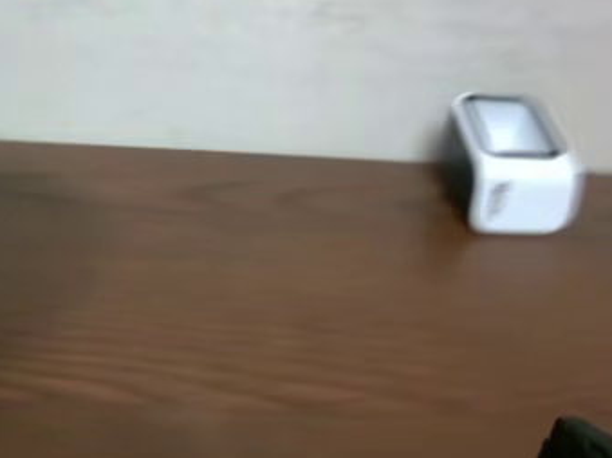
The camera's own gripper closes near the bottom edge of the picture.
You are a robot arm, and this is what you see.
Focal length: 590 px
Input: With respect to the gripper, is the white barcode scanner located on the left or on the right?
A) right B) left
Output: A)
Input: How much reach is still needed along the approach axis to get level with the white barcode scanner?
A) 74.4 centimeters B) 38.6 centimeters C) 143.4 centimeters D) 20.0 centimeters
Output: B)
